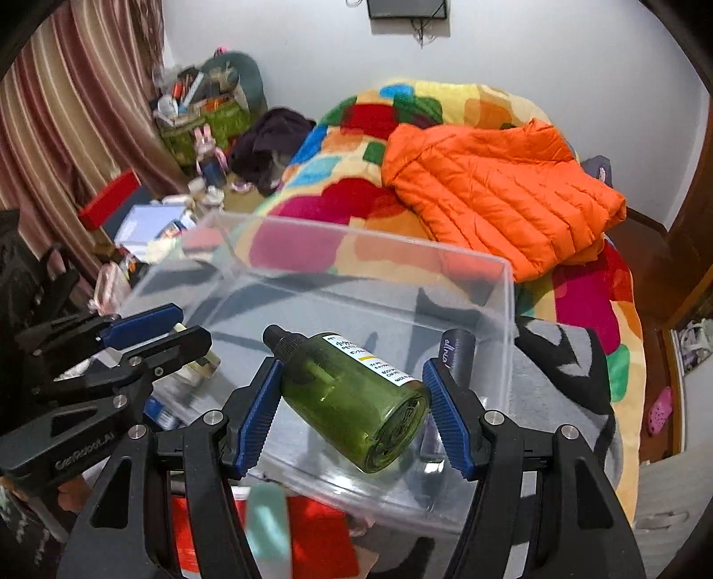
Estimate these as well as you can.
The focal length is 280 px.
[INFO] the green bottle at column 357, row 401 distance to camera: 9.0cm
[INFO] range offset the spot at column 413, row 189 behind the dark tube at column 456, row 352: 25.6cm
